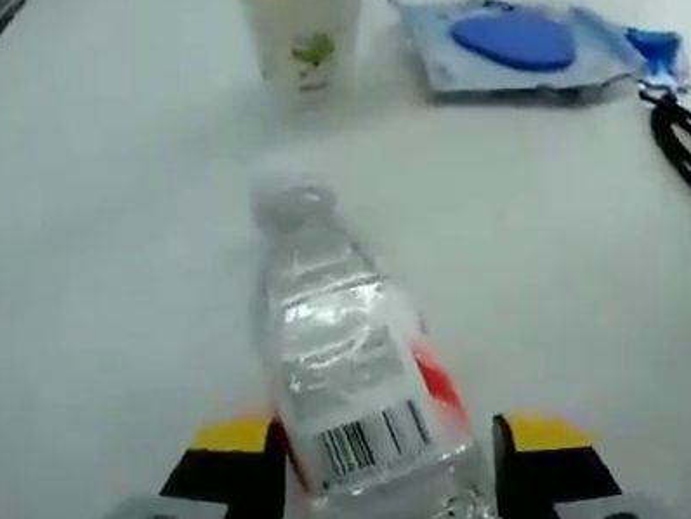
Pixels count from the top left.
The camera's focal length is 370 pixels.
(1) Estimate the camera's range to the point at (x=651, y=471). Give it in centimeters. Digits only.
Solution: 11.5
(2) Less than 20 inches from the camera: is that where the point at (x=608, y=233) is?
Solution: Yes
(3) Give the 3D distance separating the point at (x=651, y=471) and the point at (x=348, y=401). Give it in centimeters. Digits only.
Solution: 17.1
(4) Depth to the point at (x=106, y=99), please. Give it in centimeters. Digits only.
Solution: 21.3
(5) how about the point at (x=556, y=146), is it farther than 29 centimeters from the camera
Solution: No
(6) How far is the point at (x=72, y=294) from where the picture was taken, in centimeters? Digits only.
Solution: 15.4
